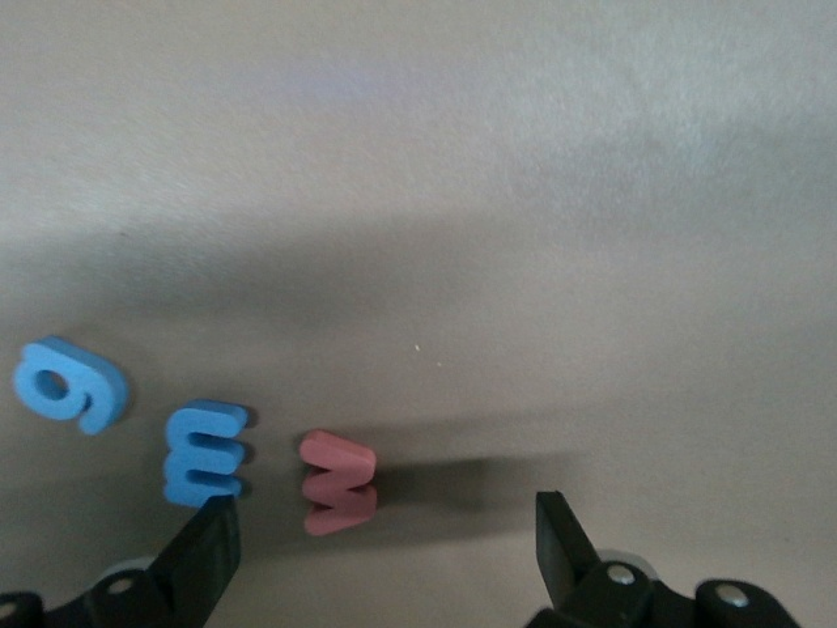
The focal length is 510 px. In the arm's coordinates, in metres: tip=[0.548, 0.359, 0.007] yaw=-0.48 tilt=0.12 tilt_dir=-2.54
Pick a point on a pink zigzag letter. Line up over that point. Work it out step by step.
Pink zigzag letter: pixel (341, 493)
Where the gripper would land: (391, 479)
Gap right in the image ≈ -0.016 m
Gap up in the image ≈ -0.002 m
Image right, in the arm's axes = (cos(yaw), sin(yaw)) = (cos(-0.48), sin(-0.48)) = (0.887, -0.462)
Image up, in the arm's axes = (-sin(yaw), cos(yaw)) = (0.462, 0.887)
Move = gap right × image right + gap up × image up = -0.016 × (0.887, -0.462) + (-0.002) × (0.462, 0.887) = (-0.015, 0.006) m
New position = tip + move = (0.548, 0.359) + (-0.015, 0.006) = (0.533, 0.365) m
Length of the move = √((-0.015)² + 0.006²) = 0.016 m
Lined up already (within 0.02 m)? 0.016 < 0.02, so yes
